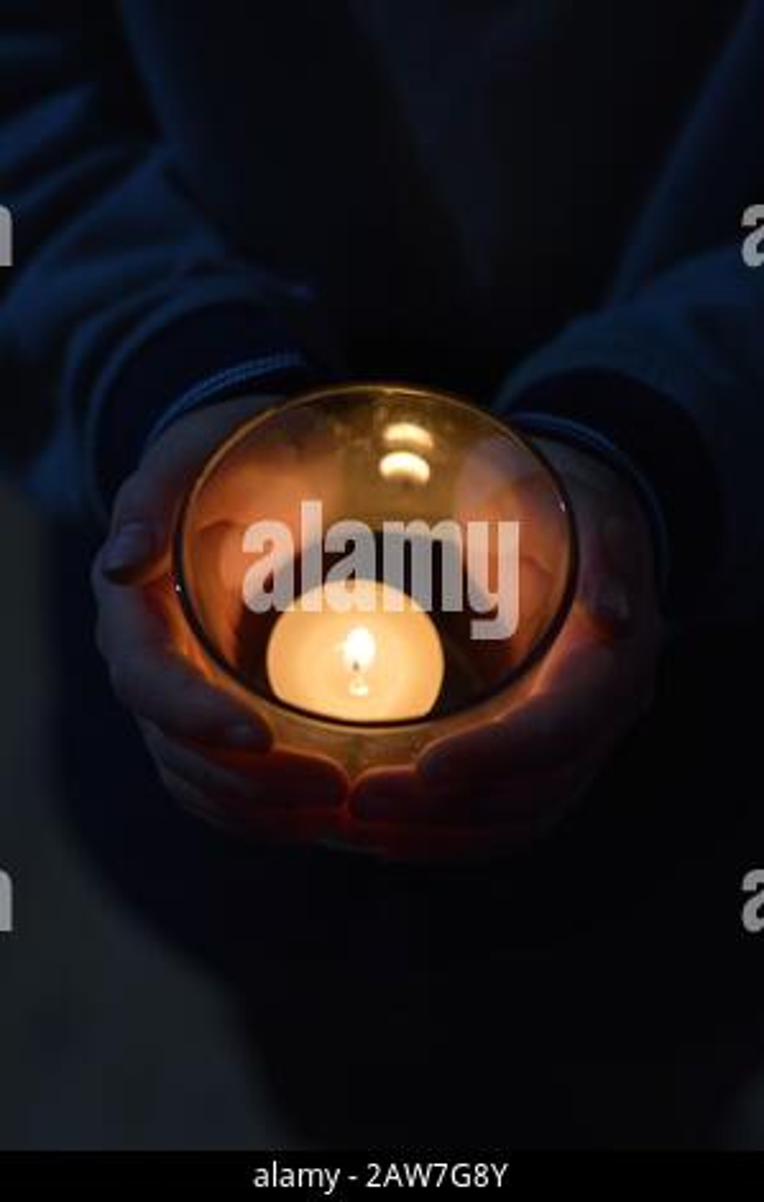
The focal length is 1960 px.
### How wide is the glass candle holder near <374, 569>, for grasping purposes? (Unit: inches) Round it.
4 inches

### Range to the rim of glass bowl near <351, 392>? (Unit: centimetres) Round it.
48 centimetres

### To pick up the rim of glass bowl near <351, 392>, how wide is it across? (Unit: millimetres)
93 millimetres

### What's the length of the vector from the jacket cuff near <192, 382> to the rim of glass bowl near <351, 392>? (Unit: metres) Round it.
0.12 metres

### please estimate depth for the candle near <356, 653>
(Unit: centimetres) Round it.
51 centimetres

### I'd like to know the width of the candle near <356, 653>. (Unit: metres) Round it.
0.05 metres

